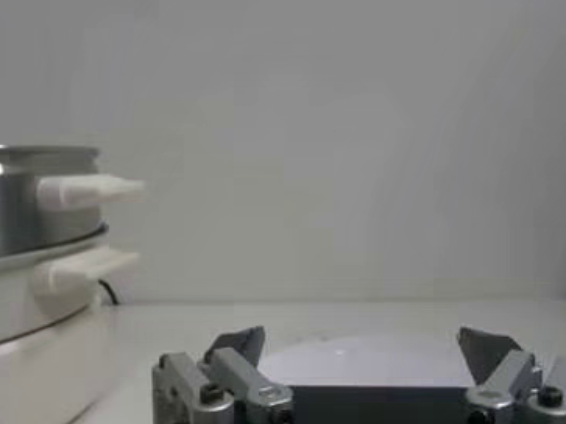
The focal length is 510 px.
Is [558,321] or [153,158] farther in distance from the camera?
[153,158]

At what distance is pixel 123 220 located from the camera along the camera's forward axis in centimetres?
75.7

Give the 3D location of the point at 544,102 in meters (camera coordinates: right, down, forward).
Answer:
(0.348, -0.146, 0.644)

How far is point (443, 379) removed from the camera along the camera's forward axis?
0.448 meters

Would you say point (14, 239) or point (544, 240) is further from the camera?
point (544, 240)

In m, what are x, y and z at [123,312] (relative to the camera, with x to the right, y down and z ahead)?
(-0.217, 0.139, 0.732)

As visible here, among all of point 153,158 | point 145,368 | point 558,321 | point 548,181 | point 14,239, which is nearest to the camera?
point 14,239

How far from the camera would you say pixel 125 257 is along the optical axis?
42.8 centimetres

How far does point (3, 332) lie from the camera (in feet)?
1.194

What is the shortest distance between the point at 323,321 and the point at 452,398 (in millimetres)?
491

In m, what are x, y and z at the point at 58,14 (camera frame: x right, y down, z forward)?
(-0.304, -0.270, 0.736)

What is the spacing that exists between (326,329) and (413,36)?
0.395 meters

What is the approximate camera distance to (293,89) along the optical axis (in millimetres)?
695

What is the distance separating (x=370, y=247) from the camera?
707 mm

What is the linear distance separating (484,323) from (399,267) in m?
0.146

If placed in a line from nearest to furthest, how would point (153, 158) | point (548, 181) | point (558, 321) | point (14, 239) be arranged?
point (14, 239) < point (558, 321) < point (548, 181) < point (153, 158)

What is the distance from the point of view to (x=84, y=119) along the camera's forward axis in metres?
0.748

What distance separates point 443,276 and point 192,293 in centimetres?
36.0

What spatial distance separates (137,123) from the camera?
737 mm

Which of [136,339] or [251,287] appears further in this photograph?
[251,287]

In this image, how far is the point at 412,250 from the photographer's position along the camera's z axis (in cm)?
69.8

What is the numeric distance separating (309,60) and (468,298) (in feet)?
1.299

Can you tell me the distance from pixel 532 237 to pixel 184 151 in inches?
19.58
